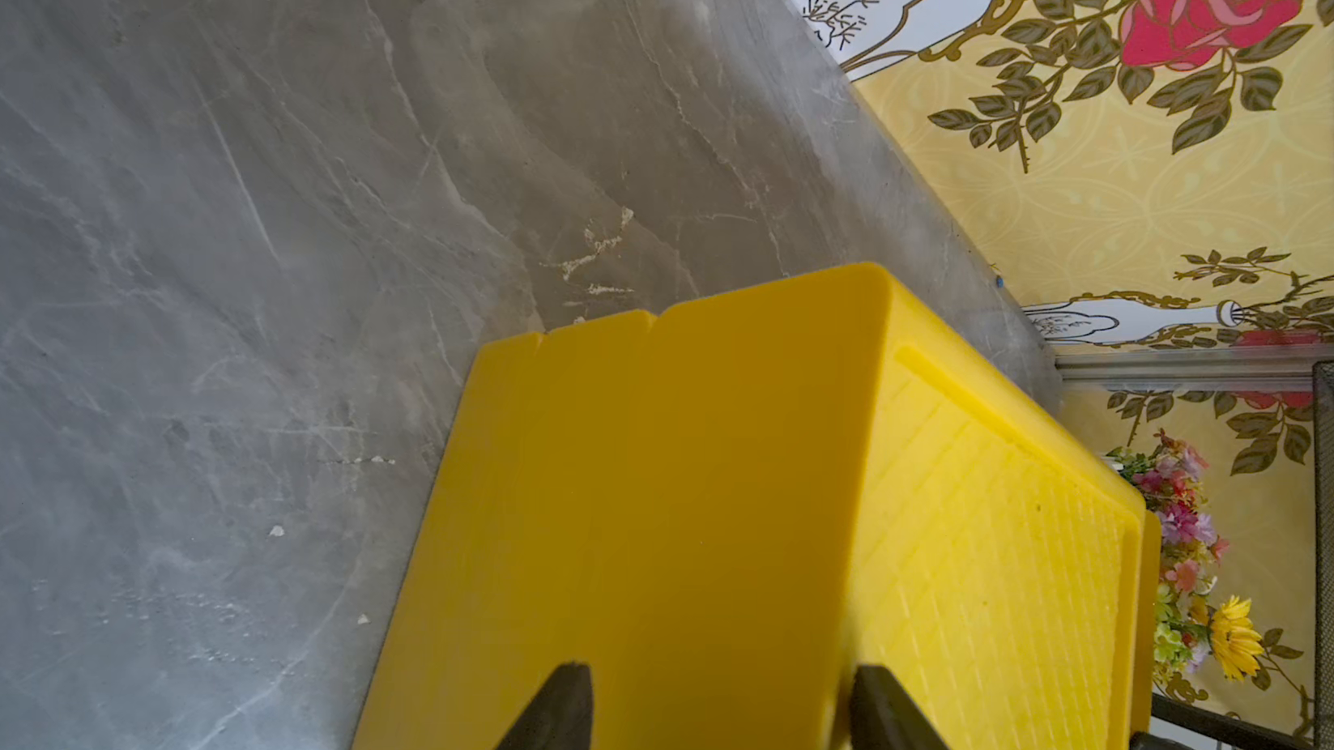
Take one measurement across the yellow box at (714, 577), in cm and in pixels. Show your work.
Actual size: about 28.6 cm
Opposite edges: (407, 577), (1139, 577)
Size in the image = 1139 - 407 = 732 px
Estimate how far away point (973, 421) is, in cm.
11.4
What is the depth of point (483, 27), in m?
0.267
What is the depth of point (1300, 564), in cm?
62.6
